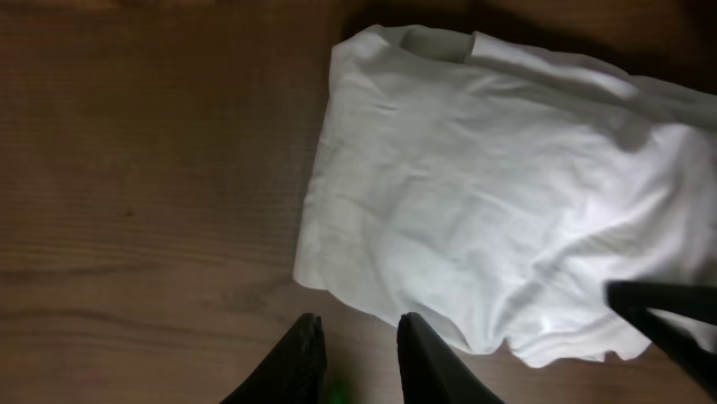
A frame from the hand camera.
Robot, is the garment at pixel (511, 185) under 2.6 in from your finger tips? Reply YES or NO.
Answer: NO
